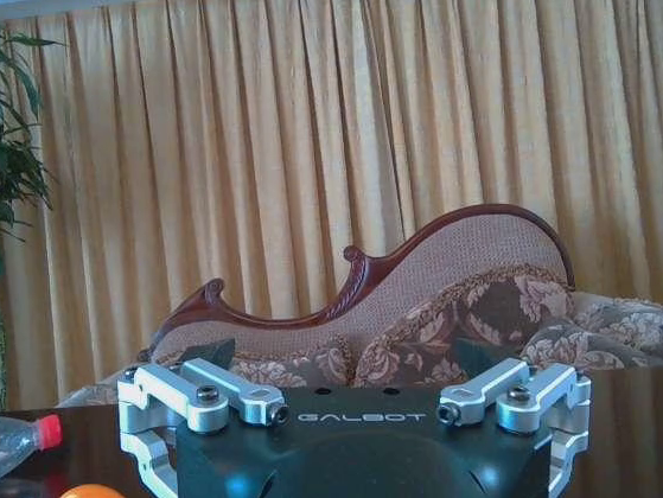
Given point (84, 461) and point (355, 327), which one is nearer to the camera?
point (84, 461)

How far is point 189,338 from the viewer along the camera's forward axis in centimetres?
176.7

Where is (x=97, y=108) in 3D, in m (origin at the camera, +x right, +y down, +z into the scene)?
(-1.225, -0.738, 2.380)

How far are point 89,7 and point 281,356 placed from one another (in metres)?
2.101

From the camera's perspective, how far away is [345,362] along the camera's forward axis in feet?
5.309

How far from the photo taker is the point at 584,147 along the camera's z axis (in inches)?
88.14

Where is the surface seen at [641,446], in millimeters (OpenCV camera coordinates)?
(271, 173, 409)

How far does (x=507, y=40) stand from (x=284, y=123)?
46.34 inches

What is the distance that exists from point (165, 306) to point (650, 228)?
243.0cm

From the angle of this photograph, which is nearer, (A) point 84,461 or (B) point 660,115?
(A) point 84,461

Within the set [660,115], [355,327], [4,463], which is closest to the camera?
[4,463]

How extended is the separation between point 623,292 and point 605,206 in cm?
41.7

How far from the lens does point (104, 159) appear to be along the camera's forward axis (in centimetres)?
238.6

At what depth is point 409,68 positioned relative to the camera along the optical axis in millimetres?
2291

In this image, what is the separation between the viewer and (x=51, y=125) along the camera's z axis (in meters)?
2.385

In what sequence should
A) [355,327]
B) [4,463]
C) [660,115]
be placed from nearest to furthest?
[4,463] → [355,327] → [660,115]

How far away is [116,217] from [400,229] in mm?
1469

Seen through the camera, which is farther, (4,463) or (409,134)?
(409,134)

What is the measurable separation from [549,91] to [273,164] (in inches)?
55.20

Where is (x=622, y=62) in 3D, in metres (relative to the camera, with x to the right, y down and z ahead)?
(1.389, -0.894, 2.199)

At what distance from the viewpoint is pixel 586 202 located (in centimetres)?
224.8

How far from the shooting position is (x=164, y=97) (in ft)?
7.746

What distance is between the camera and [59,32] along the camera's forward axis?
2384 millimetres
